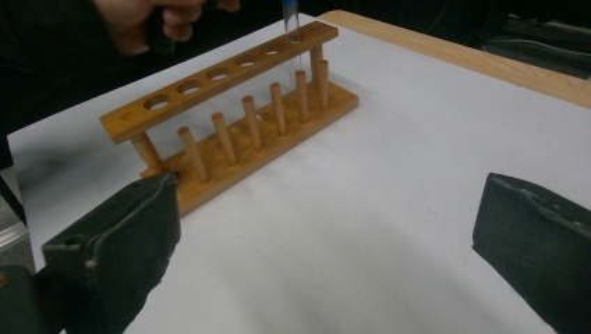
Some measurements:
Given point [158, 234] and point [466, 48], the farther one from the lens is point [466, 48].
Given point [255, 103] and point [436, 54], the farther one from the lens is point [436, 54].
From the viewpoint of this photo, point [452, 244] is 227 mm away.
Point [397, 269] sits 218 mm from the camera.
